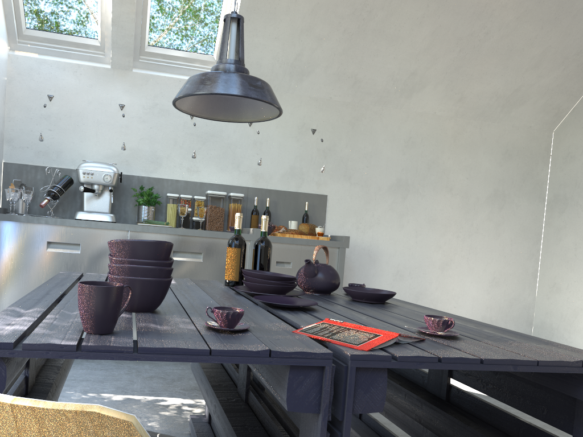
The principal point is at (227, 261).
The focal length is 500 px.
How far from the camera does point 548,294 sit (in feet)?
16.6

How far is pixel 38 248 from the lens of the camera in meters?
3.69

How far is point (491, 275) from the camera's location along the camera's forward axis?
16.7ft

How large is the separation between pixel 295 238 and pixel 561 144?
3.14 metres

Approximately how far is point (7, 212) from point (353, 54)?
318 cm

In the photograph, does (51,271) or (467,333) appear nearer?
(467,333)

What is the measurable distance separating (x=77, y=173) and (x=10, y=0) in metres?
1.41

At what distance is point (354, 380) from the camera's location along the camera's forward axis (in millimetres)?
1117

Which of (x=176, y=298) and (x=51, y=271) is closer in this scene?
(x=176, y=298)

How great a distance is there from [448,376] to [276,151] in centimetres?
302

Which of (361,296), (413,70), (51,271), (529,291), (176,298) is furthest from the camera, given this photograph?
(529,291)

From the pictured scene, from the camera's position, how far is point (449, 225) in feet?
16.3

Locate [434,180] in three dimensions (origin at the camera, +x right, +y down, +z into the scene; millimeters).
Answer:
(2015, -795, 4894)

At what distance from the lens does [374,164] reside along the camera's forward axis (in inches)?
187

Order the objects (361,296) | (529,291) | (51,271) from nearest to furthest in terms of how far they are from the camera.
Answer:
(361,296)
(51,271)
(529,291)

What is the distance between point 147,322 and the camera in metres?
1.28

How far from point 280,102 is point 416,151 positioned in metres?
1.43

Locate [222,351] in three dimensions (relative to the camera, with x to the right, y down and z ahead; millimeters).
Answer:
(-18, 193, 1054)

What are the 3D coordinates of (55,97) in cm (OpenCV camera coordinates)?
(-144, -137, 416)

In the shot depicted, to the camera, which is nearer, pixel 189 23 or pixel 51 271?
pixel 51 271

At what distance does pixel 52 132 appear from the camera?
4171 millimetres

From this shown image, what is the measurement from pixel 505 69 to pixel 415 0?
120cm

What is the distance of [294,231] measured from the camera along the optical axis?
4.15 metres
